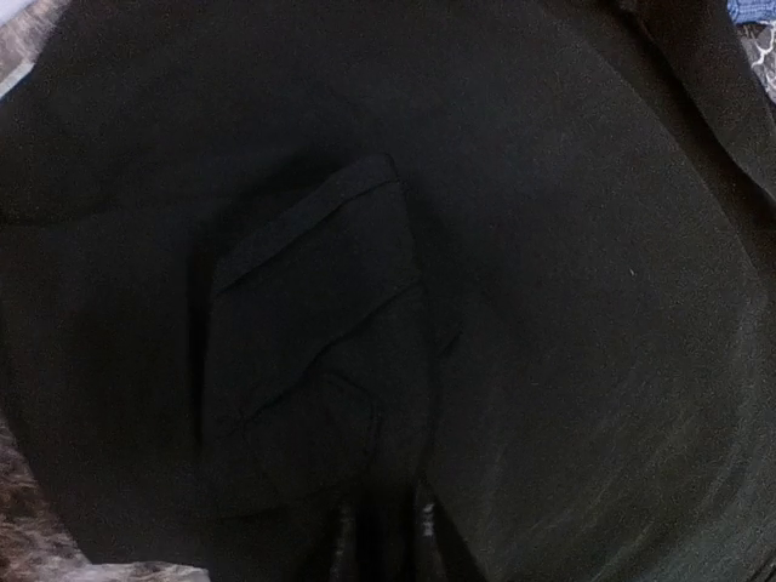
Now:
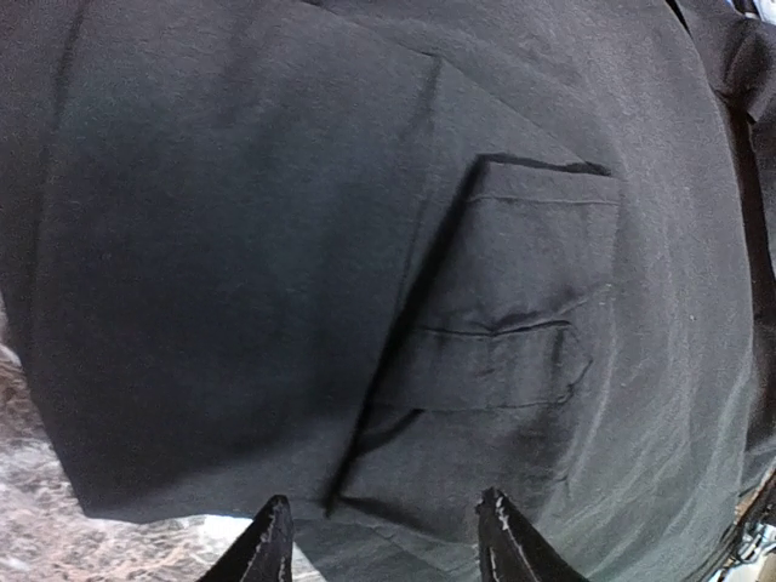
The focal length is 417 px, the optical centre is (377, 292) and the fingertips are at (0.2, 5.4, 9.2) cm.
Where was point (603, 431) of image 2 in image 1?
[517, 444]
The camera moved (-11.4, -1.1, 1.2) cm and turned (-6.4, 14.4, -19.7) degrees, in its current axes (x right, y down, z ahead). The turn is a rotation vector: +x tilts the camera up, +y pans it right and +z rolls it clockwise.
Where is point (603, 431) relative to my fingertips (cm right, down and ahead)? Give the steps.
Same point in image 1: (517, 444)
Lens distortion: too large to triangulate
Depth by eye ~ 18.0 cm
Right of the camera ~ 11.4 cm
Down from the camera ~ 6.9 cm
From the fingertips = (right, down, depth) - fingertips = (11.4, 6.9, 18.0) - (0.2, 5.4, 9.2) = (11.2, 1.5, 8.8) cm
If I closed now, would that point be between the fingertips? no
